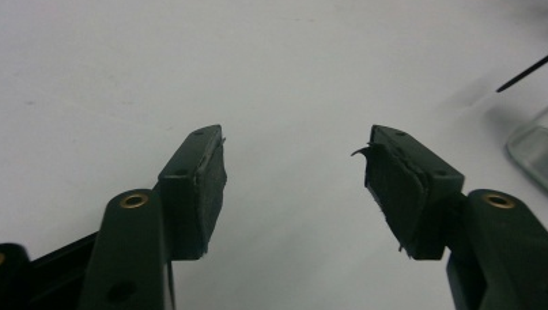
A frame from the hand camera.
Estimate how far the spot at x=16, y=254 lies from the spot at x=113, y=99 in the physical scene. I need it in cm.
14.2
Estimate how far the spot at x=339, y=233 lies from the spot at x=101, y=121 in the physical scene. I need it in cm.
15.2
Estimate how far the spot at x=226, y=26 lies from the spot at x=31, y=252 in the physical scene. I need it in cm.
19.9
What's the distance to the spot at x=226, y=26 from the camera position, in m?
0.243
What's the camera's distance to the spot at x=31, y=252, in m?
0.131
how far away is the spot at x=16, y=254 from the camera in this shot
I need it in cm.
6.1
